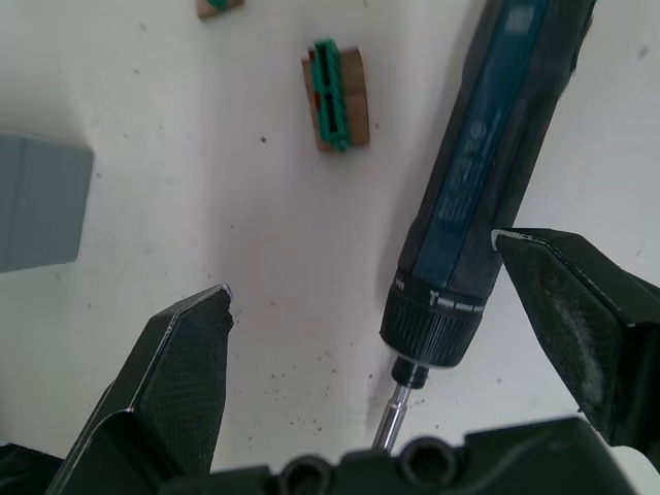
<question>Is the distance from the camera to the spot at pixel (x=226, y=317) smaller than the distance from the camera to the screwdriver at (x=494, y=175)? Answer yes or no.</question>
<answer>Yes</answer>
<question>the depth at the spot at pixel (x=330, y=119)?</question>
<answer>I'd say 17.4 centimetres.</answer>
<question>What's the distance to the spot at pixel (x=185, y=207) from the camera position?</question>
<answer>Somewhere near 21.5 centimetres.</answer>
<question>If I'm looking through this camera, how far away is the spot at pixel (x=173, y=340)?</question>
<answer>That's 7.4 centimetres.</answer>
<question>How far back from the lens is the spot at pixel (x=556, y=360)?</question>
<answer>Close to 8.2 centimetres.</answer>
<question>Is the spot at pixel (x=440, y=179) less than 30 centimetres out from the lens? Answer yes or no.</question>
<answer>Yes</answer>
